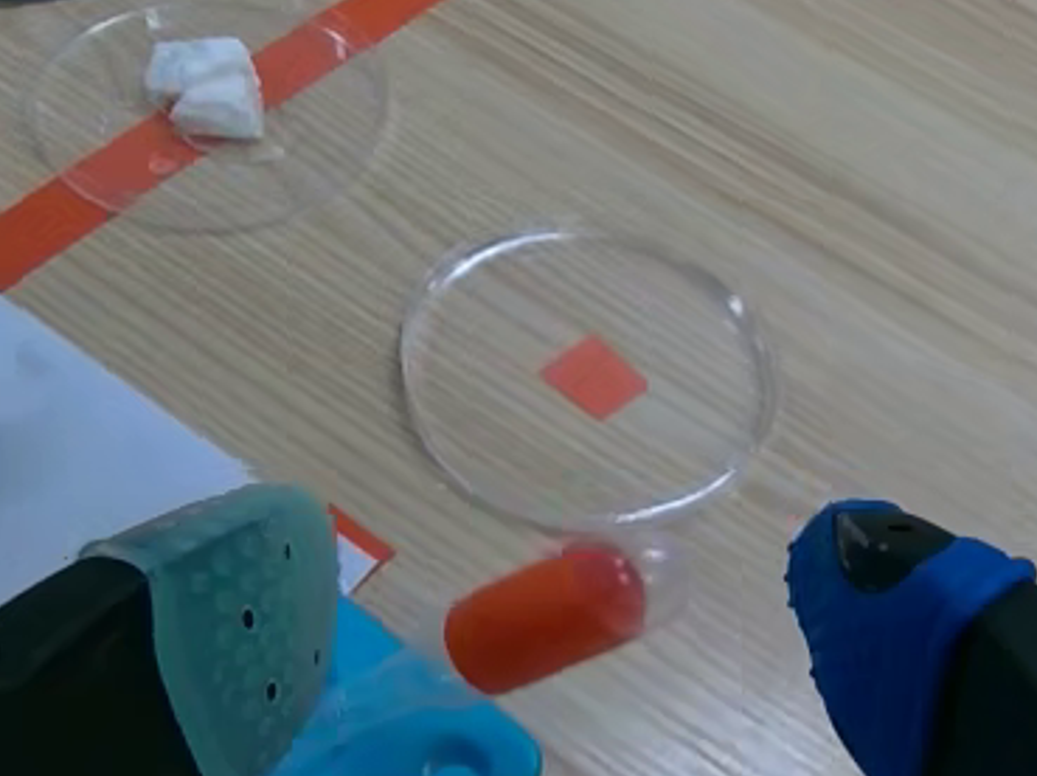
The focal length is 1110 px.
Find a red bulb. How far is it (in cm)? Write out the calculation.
Pixel: (546, 619)
Endpoints: (522, 569), (567, 666)
Span in the image = sqrt((567 - 522)^2 + (666 - 569)^2) = 107 px
Real span ≈ 1.2 cm
Depth = focal length * real span / span in the image = 1110 * 1.2 / 107 = 12.4 cm
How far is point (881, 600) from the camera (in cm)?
11.2
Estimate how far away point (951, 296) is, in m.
0.31
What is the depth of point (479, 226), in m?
0.29
